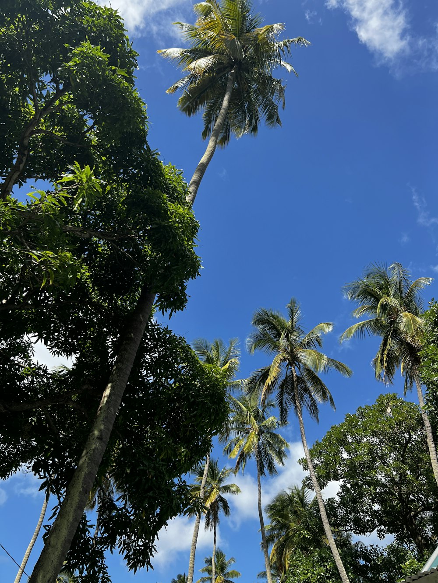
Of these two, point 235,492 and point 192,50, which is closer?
point 192,50

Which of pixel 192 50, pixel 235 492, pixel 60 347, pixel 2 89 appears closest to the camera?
pixel 2 89

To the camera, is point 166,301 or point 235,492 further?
point 235,492

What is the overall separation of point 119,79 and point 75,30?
4.25ft

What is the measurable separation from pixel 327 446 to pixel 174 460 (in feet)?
46.5

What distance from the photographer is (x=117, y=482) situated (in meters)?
8.24

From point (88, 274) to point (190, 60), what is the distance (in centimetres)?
1171

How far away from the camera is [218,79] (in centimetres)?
1614

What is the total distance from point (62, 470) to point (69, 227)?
16.8 ft

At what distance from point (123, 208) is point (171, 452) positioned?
4866 mm

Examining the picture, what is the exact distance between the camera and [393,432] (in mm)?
18375

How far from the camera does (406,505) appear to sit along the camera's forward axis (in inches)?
695

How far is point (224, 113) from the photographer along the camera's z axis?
1393cm

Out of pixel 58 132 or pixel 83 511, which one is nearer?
pixel 83 511

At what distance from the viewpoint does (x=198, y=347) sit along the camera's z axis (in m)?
25.6

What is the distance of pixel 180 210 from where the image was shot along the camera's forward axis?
796cm

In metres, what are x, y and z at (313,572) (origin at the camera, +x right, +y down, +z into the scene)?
(4.11, 12.23, 17.48)

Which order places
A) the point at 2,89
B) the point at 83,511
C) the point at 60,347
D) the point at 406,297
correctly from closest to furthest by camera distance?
the point at 83,511
the point at 2,89
the point at 60,347
the point at 406,297

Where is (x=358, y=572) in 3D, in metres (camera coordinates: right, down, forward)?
(6.37, 12.80, 18.30)

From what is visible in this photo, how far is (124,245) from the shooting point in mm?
8906

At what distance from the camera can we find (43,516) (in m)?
23.9

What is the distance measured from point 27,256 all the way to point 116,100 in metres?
3.35

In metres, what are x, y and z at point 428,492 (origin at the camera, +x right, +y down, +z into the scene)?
(8.92, 8.58, 17.11)
